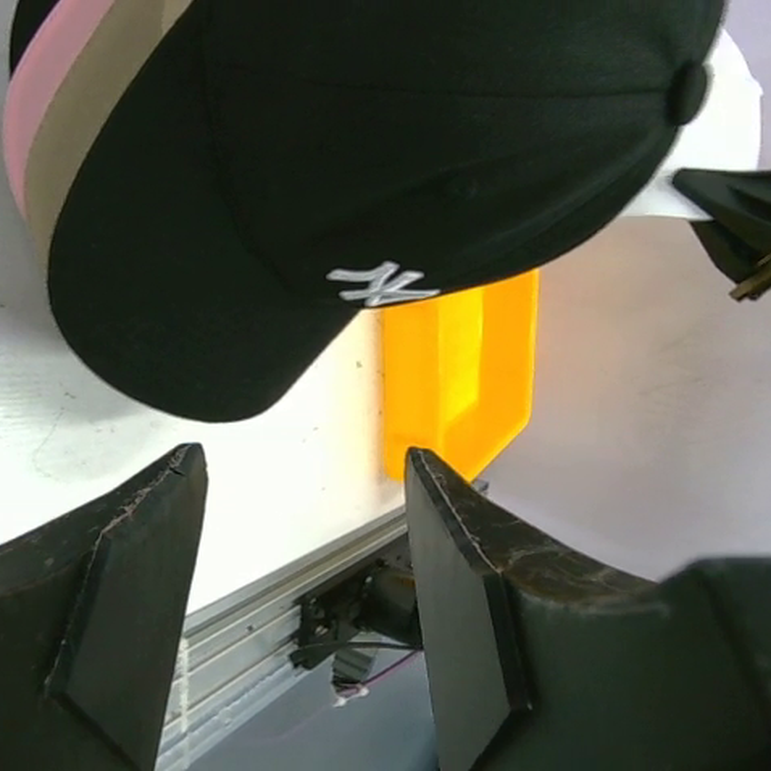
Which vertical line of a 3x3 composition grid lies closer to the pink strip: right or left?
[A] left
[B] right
A
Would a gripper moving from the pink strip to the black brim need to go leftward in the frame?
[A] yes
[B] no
B
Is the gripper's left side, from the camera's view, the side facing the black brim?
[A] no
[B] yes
B
